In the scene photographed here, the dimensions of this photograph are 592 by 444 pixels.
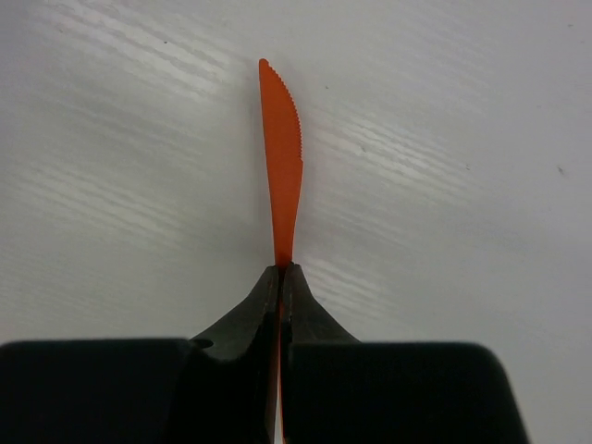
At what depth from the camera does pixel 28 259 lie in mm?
156

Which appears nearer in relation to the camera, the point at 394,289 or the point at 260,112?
the point at 260,112

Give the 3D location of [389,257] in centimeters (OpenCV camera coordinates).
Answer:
(4.4, 1.6, 17.6)

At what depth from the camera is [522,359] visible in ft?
0.68

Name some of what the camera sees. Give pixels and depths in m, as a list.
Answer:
- orange knife [282, 156]: 0.145 m

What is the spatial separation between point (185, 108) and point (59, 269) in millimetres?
90

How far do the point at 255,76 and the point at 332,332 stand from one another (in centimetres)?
10.6

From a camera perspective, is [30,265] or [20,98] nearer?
[20,98]

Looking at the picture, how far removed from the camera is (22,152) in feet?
0.47

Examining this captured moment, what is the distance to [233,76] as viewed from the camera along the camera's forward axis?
0.468ft

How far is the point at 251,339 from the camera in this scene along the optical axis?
2.95 inches

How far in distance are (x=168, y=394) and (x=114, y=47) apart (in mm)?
143

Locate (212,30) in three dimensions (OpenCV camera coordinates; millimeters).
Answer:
(-32, -73, 136)

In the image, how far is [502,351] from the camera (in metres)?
0.20

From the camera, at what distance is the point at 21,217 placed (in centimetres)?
15.0

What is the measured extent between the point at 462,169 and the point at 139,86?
0.14 m

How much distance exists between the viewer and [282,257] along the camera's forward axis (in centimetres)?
15.4

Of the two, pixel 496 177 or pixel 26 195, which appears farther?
pixel 496 177
